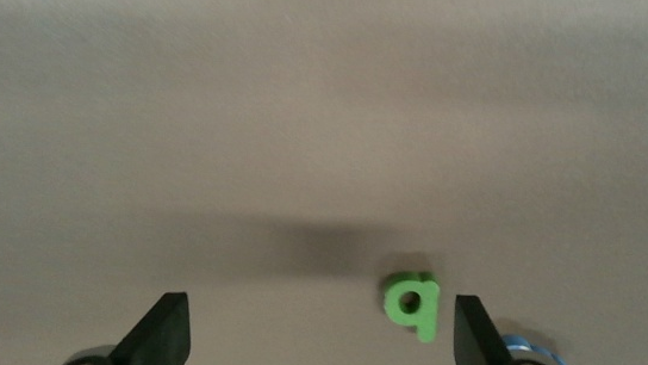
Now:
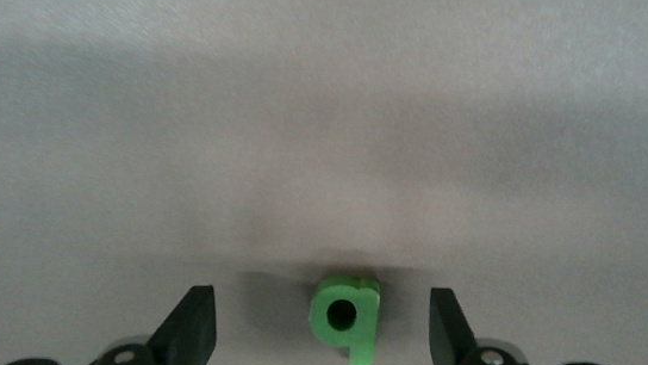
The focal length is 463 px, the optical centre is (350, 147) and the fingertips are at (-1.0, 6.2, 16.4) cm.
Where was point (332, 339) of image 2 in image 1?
[403, 320]
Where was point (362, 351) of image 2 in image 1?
[427, 327]
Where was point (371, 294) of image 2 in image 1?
[431, 285]
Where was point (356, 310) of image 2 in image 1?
[421, 298]
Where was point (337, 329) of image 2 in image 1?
[407, 312]
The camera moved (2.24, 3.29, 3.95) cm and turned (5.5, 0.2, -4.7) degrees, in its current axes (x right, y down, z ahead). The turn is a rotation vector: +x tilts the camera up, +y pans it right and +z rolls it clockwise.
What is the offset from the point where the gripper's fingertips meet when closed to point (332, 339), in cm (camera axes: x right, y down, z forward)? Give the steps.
Same point in image 1: (403, 320)
Lens distortion: small
Without the rotation = (403, 320) rotated by (-5.5, -0.2, 4.7) degrees = (387, 377)
Disparity in x = 387 - 332 = 55 px
Pixels from centre = 387 - 350 = 37 px
Depth = (focal length * move right - pixels from centre * move ahead) / disparity = (463 * 2.24 - 37 * 3.95) / 55 = (1037.12 - 146.15) / 55 = 890.97 / 55 = 16.2 cm
Right of the camera = (x - centre x) * depth / focal length = (332 - 350) * 16.2 / 463 = -0.6 cm
Down from the camera = (y - centre y) * depth / focal length = (339 - 147) * 16.2 / 463 = 6.7 cm
From the fingertips = (right, down, depth) - fingertips = (-0.6, 6.7, 16.2) - (-1.0, 6.2, 16.4) = (0.4, 0.5, -0.2) cm
Would the fingertips close on that exact spot? yes
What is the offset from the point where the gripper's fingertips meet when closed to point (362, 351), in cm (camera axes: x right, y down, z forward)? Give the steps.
Same point in image 1: (427, 327)
Lens distortion: small
Without the rotation = (427, 327) rotated by (-5.5, -0.2, 4.7) degrees = (411, 386)
Disparity in x = 411 - 362 = 49 px
Pixels from centre = 411 - 350 = 61 px
Depth = (focal length * move right - pixels from centre * move ahead) / disparity = (463 * 2.24 - 61 * 3.95) / 49 = (1037.12 - 240.95) / 49 = 796.17 / 49 = 16.2 cm
Right of the camera = (x - centre x) * depth / focal length = (362 - 350) * 16.2 / 463 = 0.4 cm
Down from the camera = (y - centre y) * depth / focal length = (351 - 147) * 16.2 / 463 = 7.1 cm
From the fingertips = (right, down, depth) - fingertips = (0.4, 7.1, 16.2) - (-1.0, 6.2, 16.4) = (1.4, 0.9, -0.2) cm
Would the fingertips close on that exact spot? maybe
